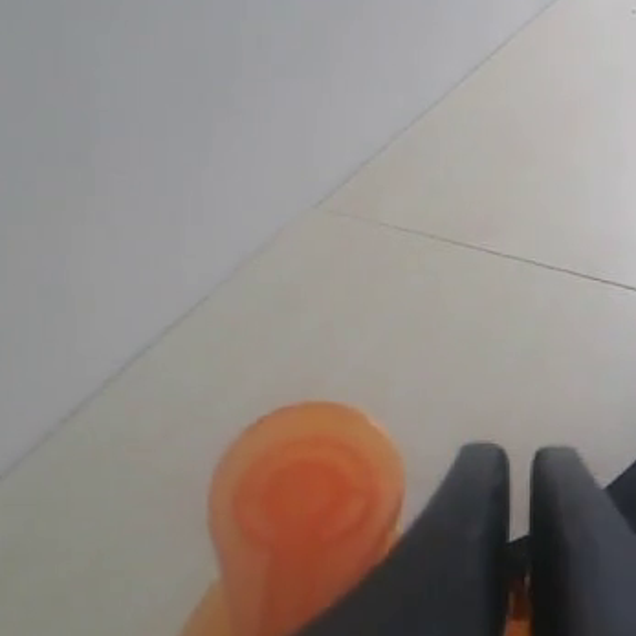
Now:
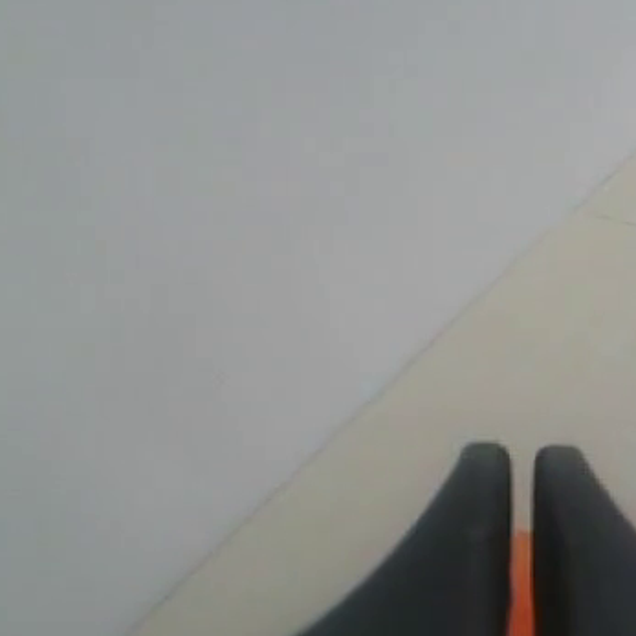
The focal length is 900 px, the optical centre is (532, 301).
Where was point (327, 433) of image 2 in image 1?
[6, 477]
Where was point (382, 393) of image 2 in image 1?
[81, 424]
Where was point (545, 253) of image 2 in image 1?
[284, 259]
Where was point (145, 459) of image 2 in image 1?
out of view
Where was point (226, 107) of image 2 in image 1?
out of view
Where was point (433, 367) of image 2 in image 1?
[148, 391]
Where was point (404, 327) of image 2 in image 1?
[111, 344]
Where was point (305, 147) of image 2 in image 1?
out of view
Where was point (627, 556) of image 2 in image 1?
on the gripper
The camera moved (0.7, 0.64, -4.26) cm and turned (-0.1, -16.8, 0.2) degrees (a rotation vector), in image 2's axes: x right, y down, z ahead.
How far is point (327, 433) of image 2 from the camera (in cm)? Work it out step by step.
In image 1: (6, 477)
Lens distortion: too large to triangulate
Estimated depth ≈ 56.0 cm
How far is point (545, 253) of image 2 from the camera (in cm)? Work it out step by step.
In image 1: (284, 259)
Lens distortion: small
Corrected for the turn = (284, 259) rotated by (0.1, 16.8, -0.2) degrees = (554, 259)
Disparity in x = 554 - 545 = 9 px, too small to triangulate
Estimated depth ≈ 70.6 cm
